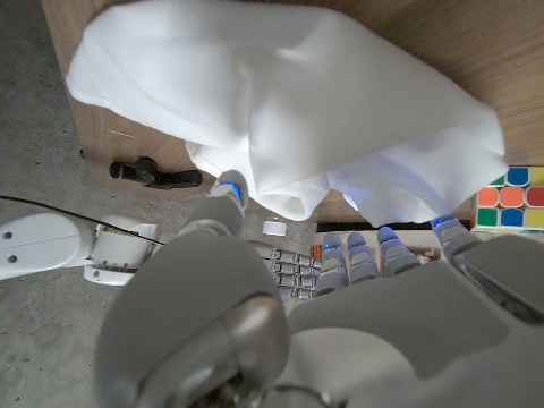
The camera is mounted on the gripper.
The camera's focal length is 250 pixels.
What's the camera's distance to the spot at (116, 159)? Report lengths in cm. 40.8 cm
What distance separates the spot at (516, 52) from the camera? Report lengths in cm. 10.5 cm
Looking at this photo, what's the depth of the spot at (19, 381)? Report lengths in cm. 63.6 cm
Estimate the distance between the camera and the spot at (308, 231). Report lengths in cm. 106.5 cm
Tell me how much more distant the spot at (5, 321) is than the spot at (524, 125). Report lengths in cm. 47.8 cm
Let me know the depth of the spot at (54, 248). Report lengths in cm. 35.5 cm
